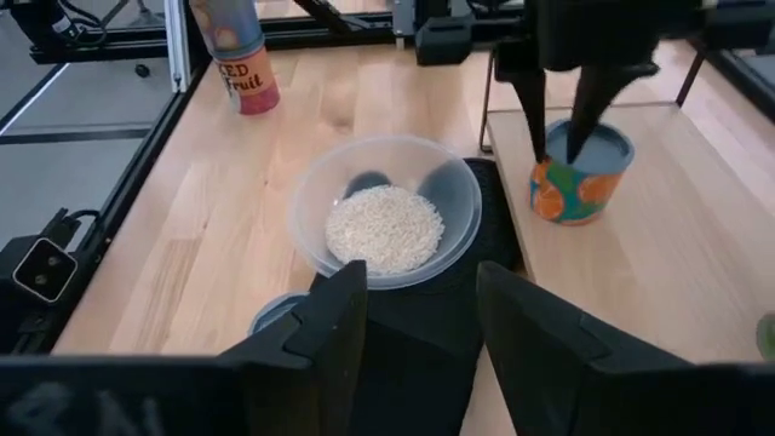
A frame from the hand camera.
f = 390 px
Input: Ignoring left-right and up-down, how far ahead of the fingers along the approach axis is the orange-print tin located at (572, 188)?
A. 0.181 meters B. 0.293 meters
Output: A.
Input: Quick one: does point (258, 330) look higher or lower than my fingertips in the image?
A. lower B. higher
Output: A.
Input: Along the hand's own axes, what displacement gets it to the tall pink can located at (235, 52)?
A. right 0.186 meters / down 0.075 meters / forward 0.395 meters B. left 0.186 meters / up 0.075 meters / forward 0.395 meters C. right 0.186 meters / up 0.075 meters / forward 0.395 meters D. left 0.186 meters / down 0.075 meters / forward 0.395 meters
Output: B.
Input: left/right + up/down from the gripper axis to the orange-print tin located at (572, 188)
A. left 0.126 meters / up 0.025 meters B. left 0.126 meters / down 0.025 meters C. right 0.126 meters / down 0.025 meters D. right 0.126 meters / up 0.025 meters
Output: C.
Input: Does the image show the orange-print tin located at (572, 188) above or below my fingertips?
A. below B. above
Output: B.
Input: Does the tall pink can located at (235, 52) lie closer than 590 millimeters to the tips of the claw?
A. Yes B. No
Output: A.
